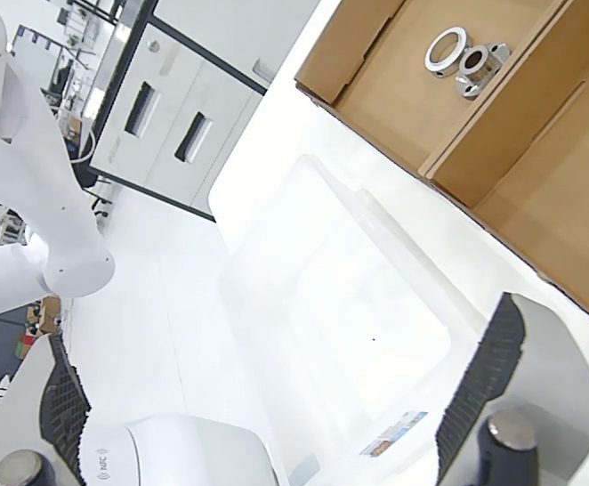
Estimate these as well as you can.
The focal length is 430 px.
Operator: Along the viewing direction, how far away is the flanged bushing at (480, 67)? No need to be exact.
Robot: 43 centimetres
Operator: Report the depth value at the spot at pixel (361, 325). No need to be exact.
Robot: 46 centimetres
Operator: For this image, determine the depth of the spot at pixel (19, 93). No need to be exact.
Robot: 42 centimetres
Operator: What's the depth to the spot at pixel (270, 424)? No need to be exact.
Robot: 37 centimetres
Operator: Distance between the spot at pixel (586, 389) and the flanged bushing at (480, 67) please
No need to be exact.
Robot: 42 centimetres
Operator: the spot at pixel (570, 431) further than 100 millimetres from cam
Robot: nope
